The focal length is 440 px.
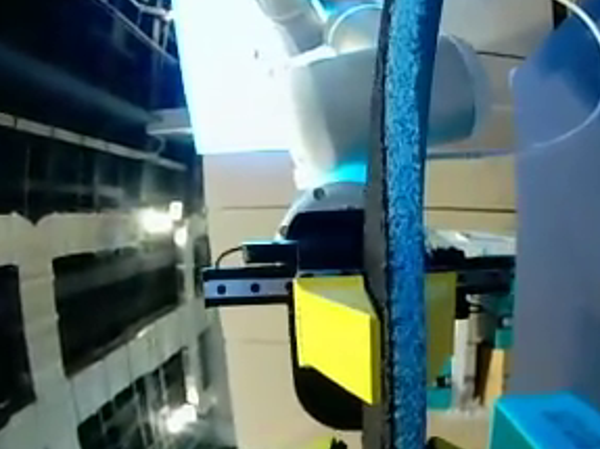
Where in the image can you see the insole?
[400, 176]

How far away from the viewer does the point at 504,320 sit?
165.4 cm

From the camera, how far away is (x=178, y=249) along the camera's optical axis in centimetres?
694.7

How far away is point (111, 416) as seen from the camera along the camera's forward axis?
509.4cm

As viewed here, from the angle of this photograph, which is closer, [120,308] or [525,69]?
[525,69]

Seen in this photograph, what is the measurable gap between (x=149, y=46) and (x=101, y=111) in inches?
56.37

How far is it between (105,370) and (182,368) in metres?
1.869

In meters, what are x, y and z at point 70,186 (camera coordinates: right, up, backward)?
(-2.770, 0.502, -4.785)

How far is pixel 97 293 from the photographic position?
5174mm

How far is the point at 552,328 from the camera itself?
2.224ft

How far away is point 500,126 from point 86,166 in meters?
4.786

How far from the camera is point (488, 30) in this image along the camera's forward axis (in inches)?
75.80

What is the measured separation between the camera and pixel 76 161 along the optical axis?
16.008 ft

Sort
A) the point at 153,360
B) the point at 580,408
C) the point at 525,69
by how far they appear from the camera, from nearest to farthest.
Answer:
the point at 580,408
the point at 525,69
the point at 153,360

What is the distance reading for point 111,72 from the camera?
528.9 cm

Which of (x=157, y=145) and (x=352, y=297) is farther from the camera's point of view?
(x=157, y=145)

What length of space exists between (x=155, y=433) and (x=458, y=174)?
595.5 centimetres

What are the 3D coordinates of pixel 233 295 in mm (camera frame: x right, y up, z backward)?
(-29, -30, -188)
